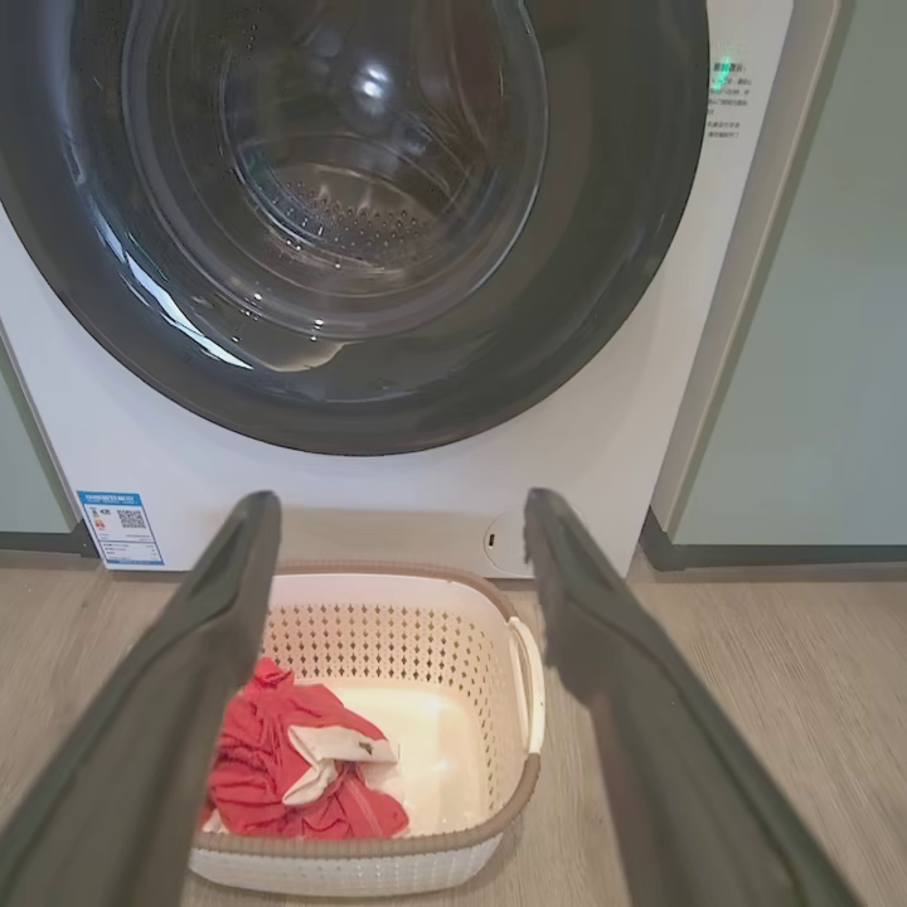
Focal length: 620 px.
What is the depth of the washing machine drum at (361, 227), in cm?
44.5
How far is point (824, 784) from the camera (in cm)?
55.0
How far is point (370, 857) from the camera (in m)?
0.370
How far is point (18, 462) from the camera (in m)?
0.631
